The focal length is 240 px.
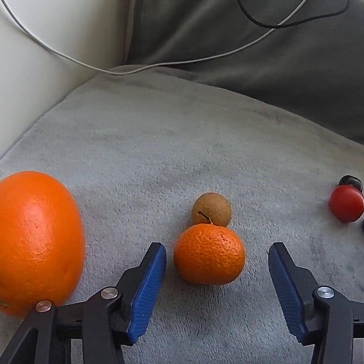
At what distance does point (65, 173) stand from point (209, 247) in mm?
119

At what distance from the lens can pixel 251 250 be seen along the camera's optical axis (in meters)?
0.141

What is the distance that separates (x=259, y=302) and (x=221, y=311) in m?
0.023

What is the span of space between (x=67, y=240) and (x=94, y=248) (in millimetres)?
37

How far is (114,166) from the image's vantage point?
0.558ft

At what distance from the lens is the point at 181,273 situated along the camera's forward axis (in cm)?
11.4

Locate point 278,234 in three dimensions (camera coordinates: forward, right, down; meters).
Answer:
(0.150, 0.066, 0.037)

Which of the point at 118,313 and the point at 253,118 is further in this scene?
the point at 253,118

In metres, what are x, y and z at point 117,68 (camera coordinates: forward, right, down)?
(0.274, -0.088, -0.146)

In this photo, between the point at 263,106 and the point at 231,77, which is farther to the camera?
the point at 231,77

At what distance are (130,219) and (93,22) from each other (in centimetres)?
23.1

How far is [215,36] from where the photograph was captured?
262 millimetres

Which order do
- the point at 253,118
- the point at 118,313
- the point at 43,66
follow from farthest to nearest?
the point at 253,118
the point at 43,66
the point at 118,313

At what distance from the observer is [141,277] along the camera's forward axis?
0.290 ft

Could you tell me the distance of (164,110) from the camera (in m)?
0.226

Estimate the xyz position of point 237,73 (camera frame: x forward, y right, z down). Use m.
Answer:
(0.282, 0.070, -0.145)

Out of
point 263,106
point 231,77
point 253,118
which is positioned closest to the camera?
point 253,118

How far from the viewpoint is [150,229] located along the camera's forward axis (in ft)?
0.460

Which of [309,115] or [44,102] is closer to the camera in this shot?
[44,102]

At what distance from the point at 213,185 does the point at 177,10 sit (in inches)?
9.29

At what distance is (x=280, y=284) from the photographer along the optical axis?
0.084 meters

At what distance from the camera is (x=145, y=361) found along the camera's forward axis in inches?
3.48

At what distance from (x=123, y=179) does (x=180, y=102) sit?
0.384 ft
